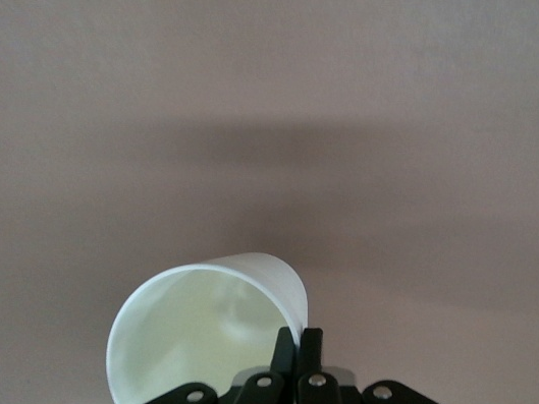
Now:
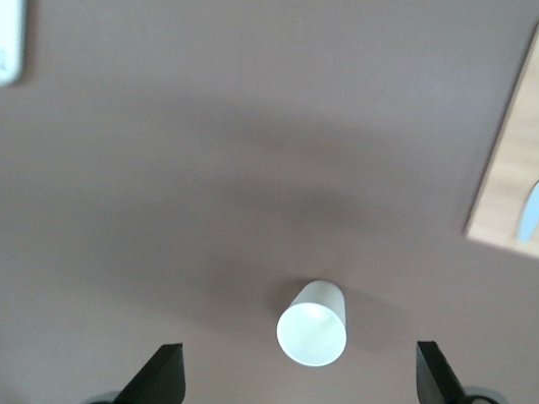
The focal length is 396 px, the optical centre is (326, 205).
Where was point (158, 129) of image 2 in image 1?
[54, 88]
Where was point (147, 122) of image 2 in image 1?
[34, 81]
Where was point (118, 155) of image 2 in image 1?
[10, 143]
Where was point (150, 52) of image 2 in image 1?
out of view
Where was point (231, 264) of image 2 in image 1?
hidden
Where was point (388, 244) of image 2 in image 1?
[447, 186]
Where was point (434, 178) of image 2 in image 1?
[504, 57]
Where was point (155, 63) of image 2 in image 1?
out of view
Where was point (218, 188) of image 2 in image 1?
[165, 159]
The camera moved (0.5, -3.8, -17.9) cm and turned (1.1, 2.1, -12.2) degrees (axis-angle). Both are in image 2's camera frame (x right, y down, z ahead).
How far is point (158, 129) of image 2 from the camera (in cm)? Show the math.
Same point in image 1: (54, 88)
Lens distortion: small
Corrected for the turn = (54, 88) rotated by (-1.1, -2.1, 12.2) degrees = (65, 36)
Disparity in x = 65 - 158 = -93 px
Pixels from centre = 65 - 326 = -261 px
Depth = (focal length * move right - pixels from centre * move ahead) / disparity = (396 * 0.5 - (-261) * (-17.9)) / (-93) = (198 - 4671.9) / (-93) = -4473.9 / (-93) = 48.1 cm
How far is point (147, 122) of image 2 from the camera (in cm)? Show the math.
Same point in image 1: (34, 81)
Lens distortion: small
Corrected for the turn = (34, 81) rotated by (-1.1, -2.1, 12.2) degrees = (46, 25)
Disparity in x = 46 - 147 = -101 px
Pixels from centre = 46 - 326 = -280 px
Depth = (focal length * move right - pixels from centre * move ahead) / disparity = (396 * 0.5 - (-280) * (-17.9)) / (-101) = (198 - 5012) / (-101) = -4814 / (-101) = 47.7 cm
